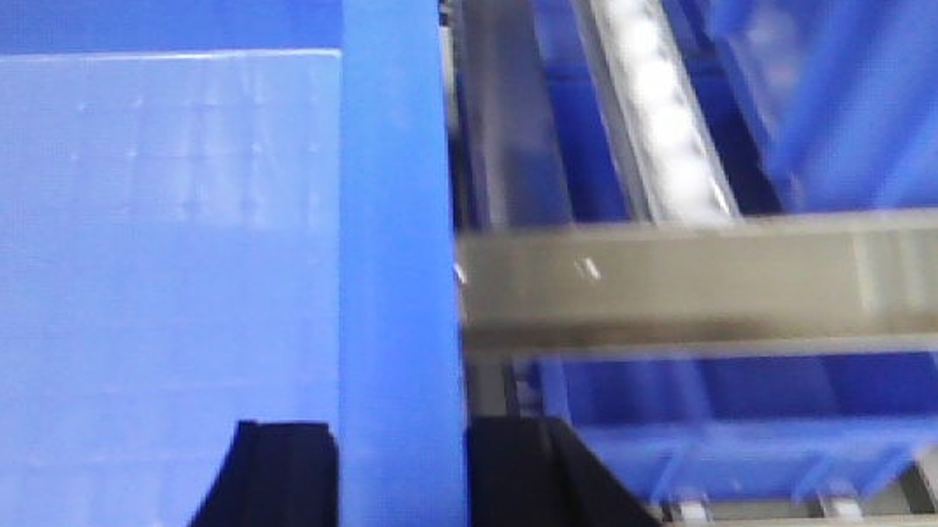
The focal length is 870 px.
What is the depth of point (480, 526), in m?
0.092
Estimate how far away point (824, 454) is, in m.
0.813
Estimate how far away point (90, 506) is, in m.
0.256
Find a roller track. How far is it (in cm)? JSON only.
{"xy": [629, 43], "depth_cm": 47.6}
